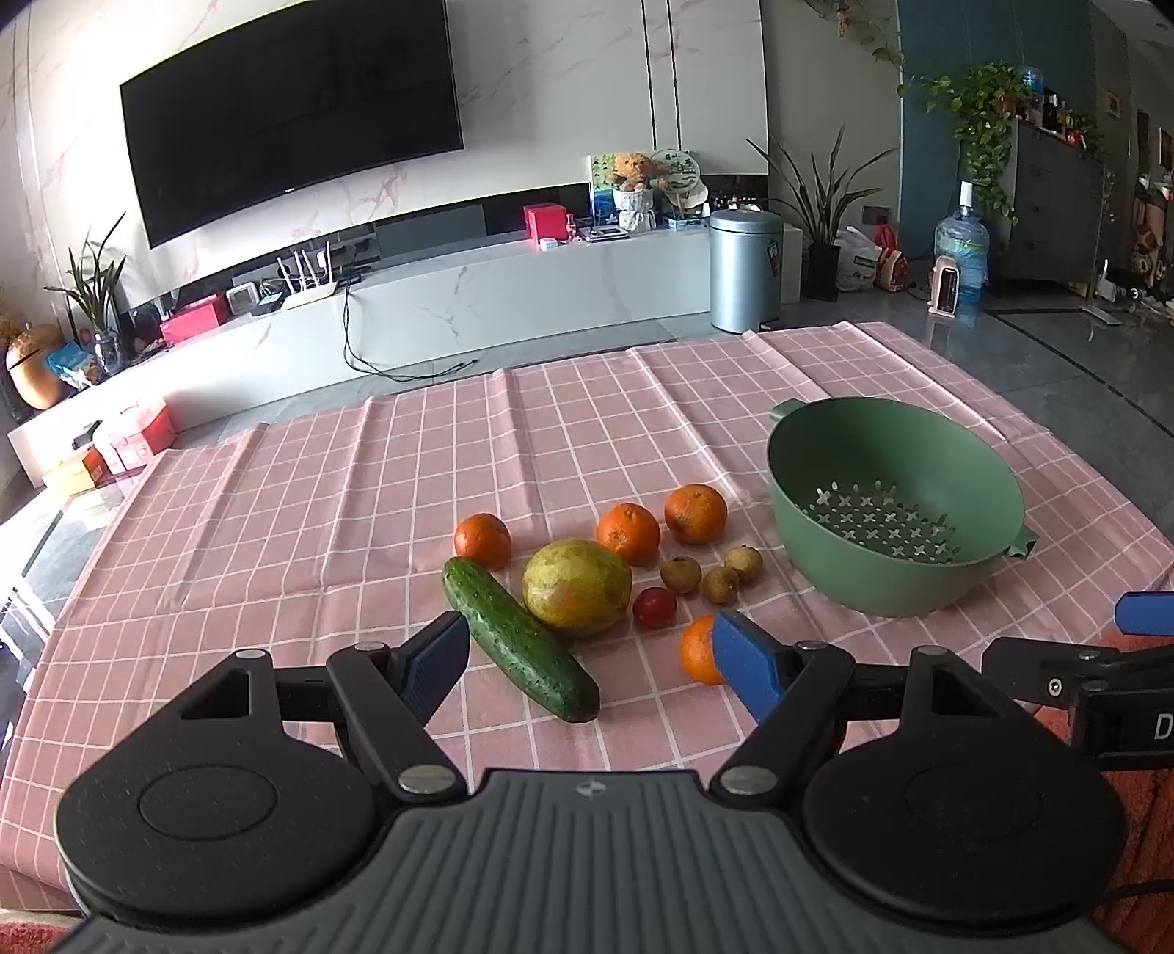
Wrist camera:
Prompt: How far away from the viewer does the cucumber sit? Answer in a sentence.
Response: In camera coordinates, the cucumber has a depth of 0.307 m.

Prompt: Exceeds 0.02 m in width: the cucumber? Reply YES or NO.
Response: YES

